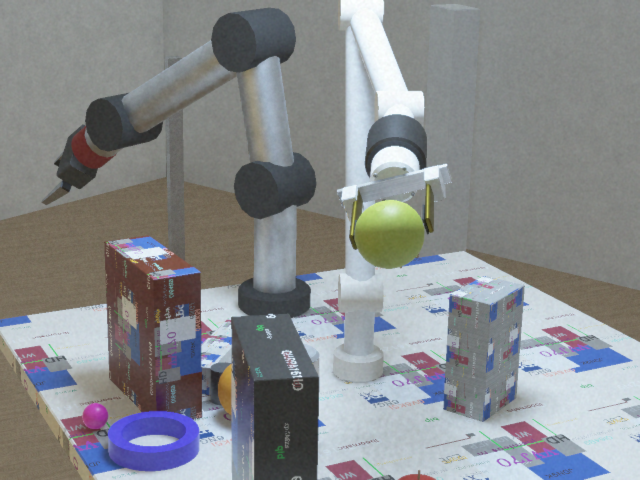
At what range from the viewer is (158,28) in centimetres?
587.9

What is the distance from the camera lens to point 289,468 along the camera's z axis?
3.749 ft

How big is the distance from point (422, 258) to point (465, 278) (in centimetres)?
12.1

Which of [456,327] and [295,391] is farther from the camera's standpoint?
[456,327]

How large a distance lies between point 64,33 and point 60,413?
13.664 feet

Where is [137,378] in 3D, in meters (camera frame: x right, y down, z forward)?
(-0.230, 0.174, 1.511)

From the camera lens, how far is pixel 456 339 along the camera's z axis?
4.927 feet

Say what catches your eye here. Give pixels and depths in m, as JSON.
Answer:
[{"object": "box", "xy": [154, 326], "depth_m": 1.434}, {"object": "ball", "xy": [95, 416], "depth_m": 1.453}]

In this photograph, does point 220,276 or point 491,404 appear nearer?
point 491,404

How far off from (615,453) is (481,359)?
19.4 centimetres

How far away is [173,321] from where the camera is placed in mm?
1445

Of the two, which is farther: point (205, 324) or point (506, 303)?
point (205, 324)

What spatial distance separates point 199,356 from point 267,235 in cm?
37.3

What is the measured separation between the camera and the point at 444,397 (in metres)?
1.534

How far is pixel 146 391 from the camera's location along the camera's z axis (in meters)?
1.489

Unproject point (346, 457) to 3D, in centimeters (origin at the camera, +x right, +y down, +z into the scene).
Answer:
(3.1, 25.6, 141.2)

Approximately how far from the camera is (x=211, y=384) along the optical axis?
5.054ft

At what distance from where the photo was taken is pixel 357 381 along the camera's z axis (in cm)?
160.9
